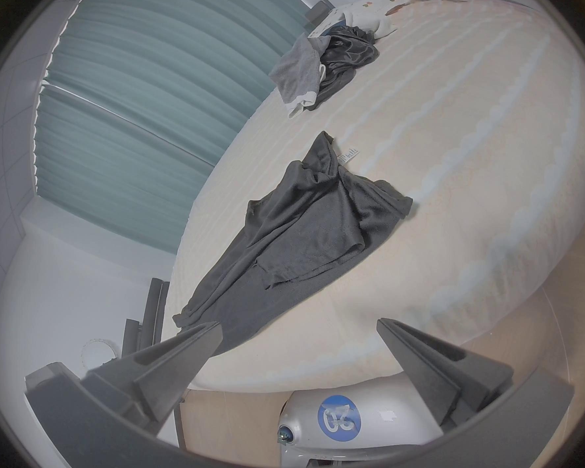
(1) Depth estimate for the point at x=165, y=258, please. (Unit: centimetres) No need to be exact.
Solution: I'd estimate 220 centimetres.
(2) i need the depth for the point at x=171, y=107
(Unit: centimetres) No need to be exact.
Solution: About 111 centimetres.
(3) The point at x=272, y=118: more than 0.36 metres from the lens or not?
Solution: Yes
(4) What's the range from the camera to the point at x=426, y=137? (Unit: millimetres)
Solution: Around 131 millimetres.
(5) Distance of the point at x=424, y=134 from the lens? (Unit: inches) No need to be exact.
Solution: It's about 5 inches away.
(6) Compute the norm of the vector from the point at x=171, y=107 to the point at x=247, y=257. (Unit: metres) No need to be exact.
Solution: Straight line: 1.76 metres.
